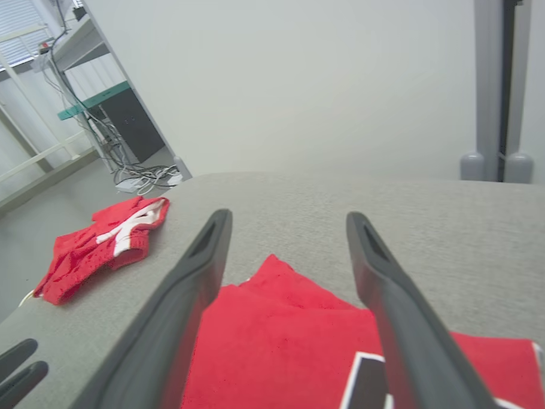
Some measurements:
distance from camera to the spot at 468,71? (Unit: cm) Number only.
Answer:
44.0
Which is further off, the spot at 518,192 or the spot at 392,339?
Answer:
spot at 518,192
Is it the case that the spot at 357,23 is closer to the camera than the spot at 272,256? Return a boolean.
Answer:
False
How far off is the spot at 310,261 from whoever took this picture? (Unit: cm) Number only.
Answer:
28.0
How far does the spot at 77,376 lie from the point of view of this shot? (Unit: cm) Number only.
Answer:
26.2
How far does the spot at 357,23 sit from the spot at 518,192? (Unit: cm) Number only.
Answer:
39.9
